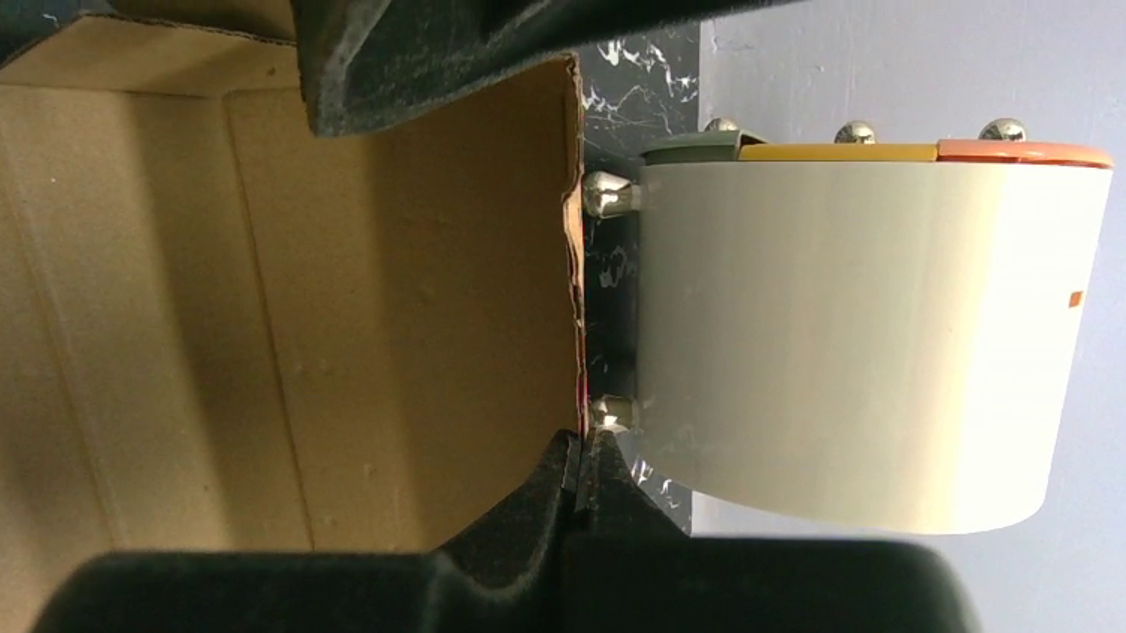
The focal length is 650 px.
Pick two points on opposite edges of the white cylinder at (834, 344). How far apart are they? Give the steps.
True size ≈ 20.7 cm
Endpoints: (637, 340), (1073, 350)
Size in the image = √((1073 − 637)² + (350 − 340)²) = 436 px
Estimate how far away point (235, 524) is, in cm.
17.2
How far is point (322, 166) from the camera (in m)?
0.17
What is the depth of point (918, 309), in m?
0.27
